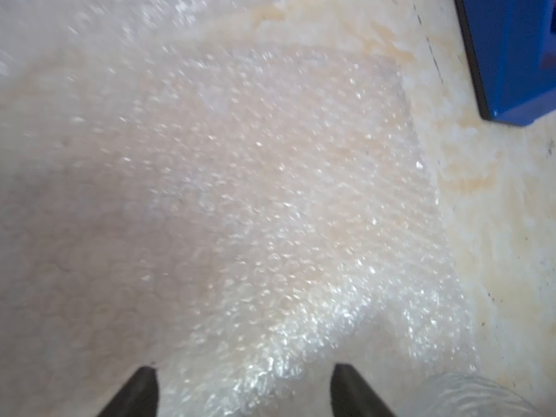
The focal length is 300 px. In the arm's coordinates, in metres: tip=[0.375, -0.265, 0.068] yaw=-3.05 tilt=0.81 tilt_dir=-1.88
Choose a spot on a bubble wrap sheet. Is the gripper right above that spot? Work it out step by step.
Bubble wrap sheet: at (251, 170)
Going straight down, the gripper lands at: (201, 354)
Gap right in the picture ≈ 0.024 m
Gap up in the picture ≈ 0.090 m
Picture right, in the arm's axes = (cos(yaw), sin(yaw)) = (cos(-3.05), sin(-3.05)) = (-0.996, -0.091)
Picture up, in the arm's axes = (-sin(yaw), cos(yaw)) = (0.091, -0.996)
Move = gap right × picture right + gap up × picture up = 0.024 × (-0.996, -0.091) + 0.090 × (0.091, -0.996) = (-0.016, -0.092) m
Target = tip + move = (0.375, -0.265) + (-0.016, -0.092) = (0.359, -0.357) m
Length of the move = √((-0.016)² + (-0.092)²) = 0.093 m
Lined up (within 0.02 m)? 0.093 ≥ 0.02, so no
